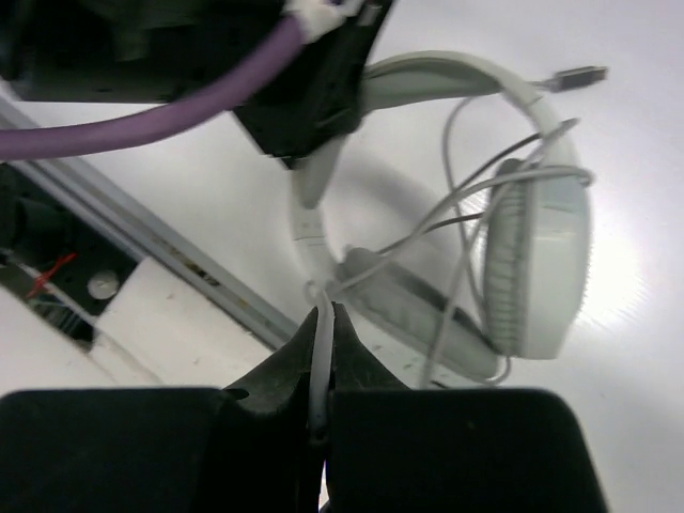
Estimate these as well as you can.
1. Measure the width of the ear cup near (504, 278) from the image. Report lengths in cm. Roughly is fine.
2 cm, roughly.
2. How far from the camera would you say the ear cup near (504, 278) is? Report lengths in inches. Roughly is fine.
Close to 9 in.
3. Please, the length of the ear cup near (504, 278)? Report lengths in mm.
Roughly 90 mm.
